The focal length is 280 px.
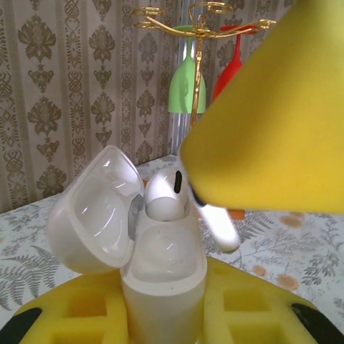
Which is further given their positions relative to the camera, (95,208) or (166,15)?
(166,15)

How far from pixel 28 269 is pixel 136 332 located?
14.51 inches

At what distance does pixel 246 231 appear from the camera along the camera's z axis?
1.633ft

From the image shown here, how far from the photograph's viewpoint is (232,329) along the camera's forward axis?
5.6cm

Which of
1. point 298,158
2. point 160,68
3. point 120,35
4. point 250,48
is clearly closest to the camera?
point 298,158

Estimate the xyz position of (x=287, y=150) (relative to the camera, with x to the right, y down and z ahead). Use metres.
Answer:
(0.017, -0.003, 0.041)

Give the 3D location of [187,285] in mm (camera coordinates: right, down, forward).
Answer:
(3, 25, 60)

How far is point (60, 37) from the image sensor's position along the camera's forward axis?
1.648ft

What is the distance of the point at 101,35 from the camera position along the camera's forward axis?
569 mm

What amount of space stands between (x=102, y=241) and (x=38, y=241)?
42.1cm

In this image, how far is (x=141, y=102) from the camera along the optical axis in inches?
28.24

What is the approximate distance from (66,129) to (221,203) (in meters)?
0.569

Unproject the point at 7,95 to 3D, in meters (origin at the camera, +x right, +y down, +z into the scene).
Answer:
(-0.278, -0.130, 0.457)

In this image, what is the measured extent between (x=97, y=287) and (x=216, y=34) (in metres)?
0.473

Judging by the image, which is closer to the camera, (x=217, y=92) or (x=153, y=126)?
(x=217, y=92)

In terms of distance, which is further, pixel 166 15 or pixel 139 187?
pixel 166 15

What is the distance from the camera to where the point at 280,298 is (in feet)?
0.209

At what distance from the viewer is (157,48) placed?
2.326 ft

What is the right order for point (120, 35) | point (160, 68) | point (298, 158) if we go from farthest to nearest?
1. point (160, 68)
2. point (120, 35)
3. point (298, 158)

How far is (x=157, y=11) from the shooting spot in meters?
0.387

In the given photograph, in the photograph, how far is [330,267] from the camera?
1.396 ft

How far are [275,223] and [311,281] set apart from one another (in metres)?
0.151

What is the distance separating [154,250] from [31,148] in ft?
1.728
